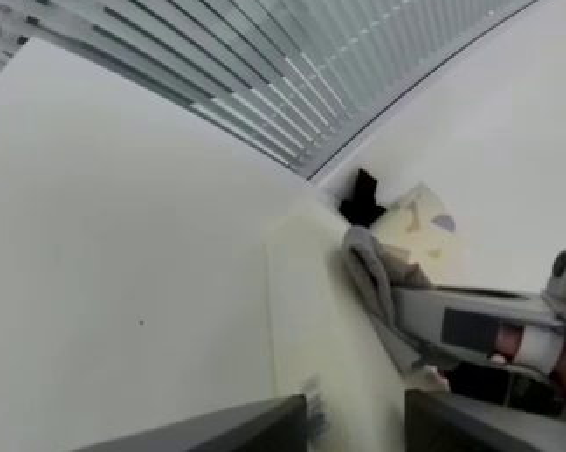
Depth reading at the case seen at (327, 349)?

4.3 inches

Which is nearest the camera out of the spot at (484, 423) and the spot at (565, 327)?

the spot at (484, 423)

Work out how far the spot at (135, 372) is from the camera's viewpoint.

3.5 inches

camera to the spot at (332, 358) distance pls

4.1 inches

Is the spot at (503, 304) more in the foreground than the spot at (306, 168)?

yes

